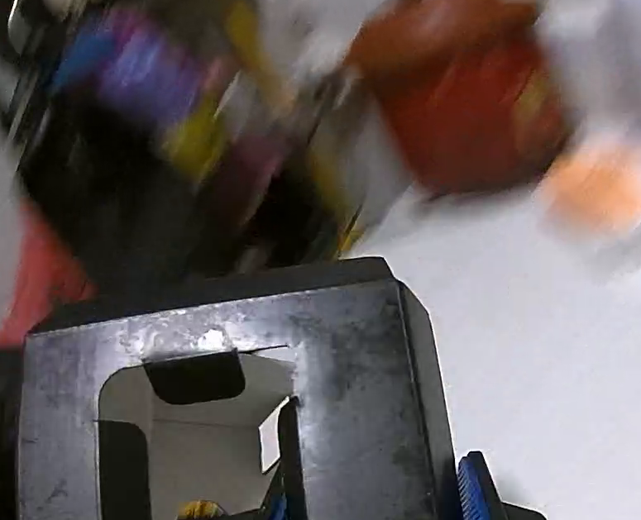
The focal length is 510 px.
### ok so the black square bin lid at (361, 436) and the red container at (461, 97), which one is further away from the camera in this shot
the red container

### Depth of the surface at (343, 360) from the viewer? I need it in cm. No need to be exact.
around 11 centimetres

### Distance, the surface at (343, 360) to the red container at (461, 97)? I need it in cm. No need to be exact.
around 37 centimetres

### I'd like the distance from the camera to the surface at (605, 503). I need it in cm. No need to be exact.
around 20 centimetres

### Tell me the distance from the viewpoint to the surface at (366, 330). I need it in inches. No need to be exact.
around 4 inches

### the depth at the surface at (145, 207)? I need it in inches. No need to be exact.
around 26 inches

